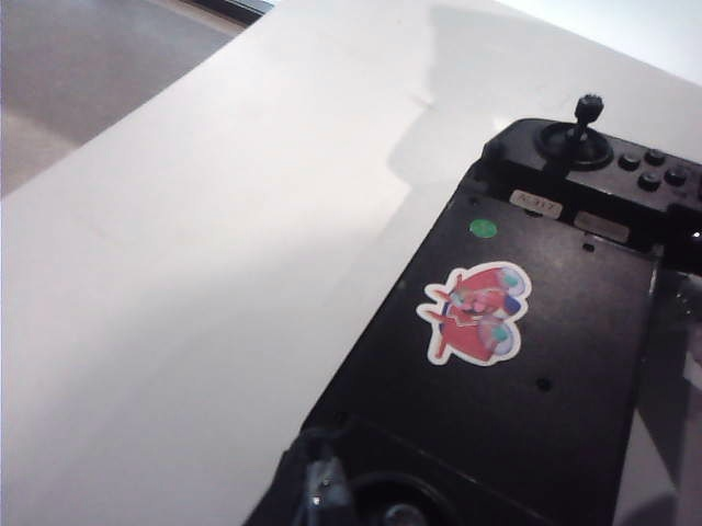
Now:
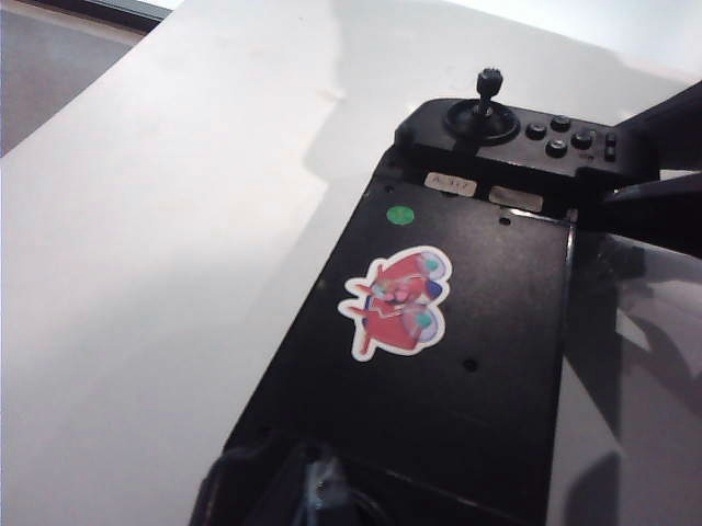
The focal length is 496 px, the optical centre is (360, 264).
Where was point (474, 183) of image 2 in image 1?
[560, 206]
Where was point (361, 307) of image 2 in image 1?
[439, 312]
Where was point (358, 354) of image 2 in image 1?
[433, 358]
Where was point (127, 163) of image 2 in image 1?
[225, 145]
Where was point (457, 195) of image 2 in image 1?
[542, 216]
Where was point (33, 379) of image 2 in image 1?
[127, 335]
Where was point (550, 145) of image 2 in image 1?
[642, 177]
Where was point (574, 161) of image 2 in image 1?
[665, 197]
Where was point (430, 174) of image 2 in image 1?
[516, 192]
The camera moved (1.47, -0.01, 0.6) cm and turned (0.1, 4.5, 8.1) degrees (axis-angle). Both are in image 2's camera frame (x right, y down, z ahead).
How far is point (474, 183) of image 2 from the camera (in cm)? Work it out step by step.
Same point in image 1: (560, 206)
Lens distortion: small
Corrected for the turn = (560, 206) rotated by (-0.1, -4.5, -8.1) degrees = (506, 184)
Shift in x = 506 − 474 = 32 px
Pixels from centre = 506 − 360 = 146 px
Depth = (focal length × move right − pixels from centre × move ahead) / shift = (496 × 1.47 − 146 × 0.6) / 32 = (729.12 − 87.6) / 32 = 641.52 / 32 = 20.0 cm
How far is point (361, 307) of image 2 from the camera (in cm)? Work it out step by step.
Same point in image 1: (439, 312)
Lens distortion: small
Corrected for the turn = (439, 312) rotated by (-0.1, -4.5, -8.1) degrees = (406, 304)
Shift in x = 406 − 361 = 45 px
Pixels from centre = 406 − 360 = 46 px
Depth = (focal length × move right − pixels from centre × move ahead) / shift = (496 × 1.47 − 46 × 0.6) / 45 = (729.12 − 27.6) / 45 = 701.52 / 45 = 15.6 cm
